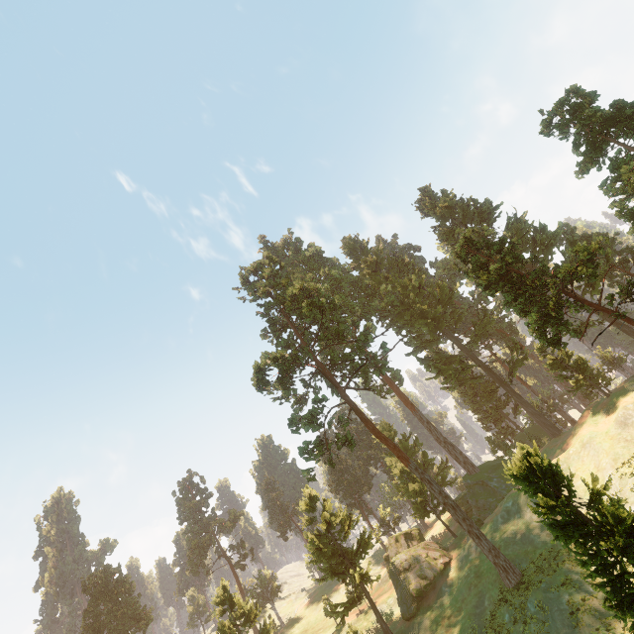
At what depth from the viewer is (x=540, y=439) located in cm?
4800

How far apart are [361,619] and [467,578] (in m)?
18.0

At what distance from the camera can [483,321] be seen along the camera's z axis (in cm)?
4934

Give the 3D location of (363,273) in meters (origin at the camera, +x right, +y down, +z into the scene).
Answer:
(9.01, -8.43, 62.00)

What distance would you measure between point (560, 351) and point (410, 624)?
113 feet

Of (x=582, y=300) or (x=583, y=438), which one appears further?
(x=583, y=438)

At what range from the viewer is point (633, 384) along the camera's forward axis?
34531 millimetres

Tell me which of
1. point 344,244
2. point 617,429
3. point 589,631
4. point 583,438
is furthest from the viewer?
point 344,244

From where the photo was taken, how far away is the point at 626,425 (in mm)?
30219

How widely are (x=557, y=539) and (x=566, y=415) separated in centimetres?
5483

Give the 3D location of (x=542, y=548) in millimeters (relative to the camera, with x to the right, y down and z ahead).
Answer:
(20439, 20979, 28750)

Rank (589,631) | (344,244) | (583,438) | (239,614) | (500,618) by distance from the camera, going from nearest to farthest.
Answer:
(589,631) → (500,618) → (583,438) → (239,614) → (344,244)

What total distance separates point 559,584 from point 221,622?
117ft

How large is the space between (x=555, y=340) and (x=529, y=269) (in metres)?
25.1

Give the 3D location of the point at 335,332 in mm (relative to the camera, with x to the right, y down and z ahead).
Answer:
(2374, 1989, 41062)

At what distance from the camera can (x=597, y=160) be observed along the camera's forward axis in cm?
2577

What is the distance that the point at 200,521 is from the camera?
6794cm

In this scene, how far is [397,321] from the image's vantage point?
57.4 meters

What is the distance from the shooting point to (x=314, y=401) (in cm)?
3634

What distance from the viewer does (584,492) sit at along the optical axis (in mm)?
29219

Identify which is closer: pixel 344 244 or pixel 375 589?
pixel 375 589

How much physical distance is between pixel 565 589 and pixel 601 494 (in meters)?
20.3

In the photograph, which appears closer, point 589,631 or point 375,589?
point 589,631
